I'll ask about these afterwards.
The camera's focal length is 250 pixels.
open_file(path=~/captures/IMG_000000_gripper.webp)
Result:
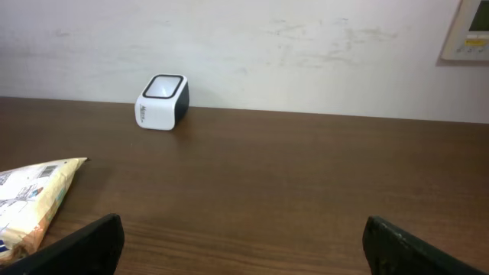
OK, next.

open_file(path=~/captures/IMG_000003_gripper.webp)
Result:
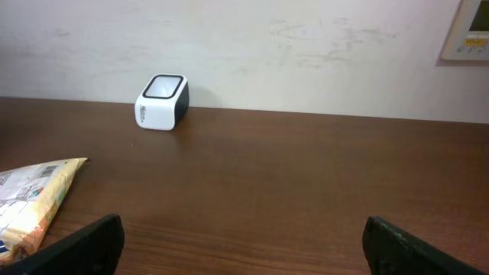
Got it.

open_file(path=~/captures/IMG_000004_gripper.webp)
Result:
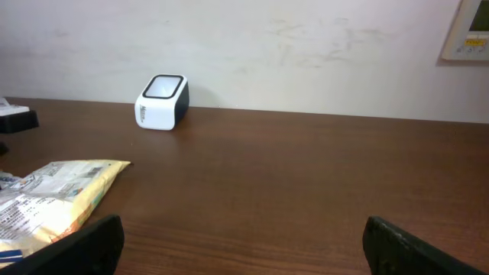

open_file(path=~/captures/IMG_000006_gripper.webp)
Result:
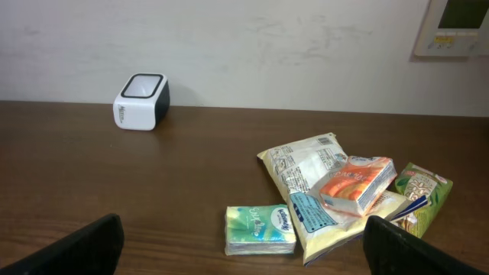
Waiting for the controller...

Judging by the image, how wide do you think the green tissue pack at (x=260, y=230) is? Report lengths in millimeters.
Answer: 49 mm
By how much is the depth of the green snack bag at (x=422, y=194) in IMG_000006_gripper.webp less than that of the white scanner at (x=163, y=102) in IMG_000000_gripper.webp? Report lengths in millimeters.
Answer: 229 mm
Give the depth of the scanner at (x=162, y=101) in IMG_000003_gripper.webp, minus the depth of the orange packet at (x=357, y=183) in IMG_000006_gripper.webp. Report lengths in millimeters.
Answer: 256 mm
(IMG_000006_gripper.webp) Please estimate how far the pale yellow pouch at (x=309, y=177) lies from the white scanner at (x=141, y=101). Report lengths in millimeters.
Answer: 365 mm
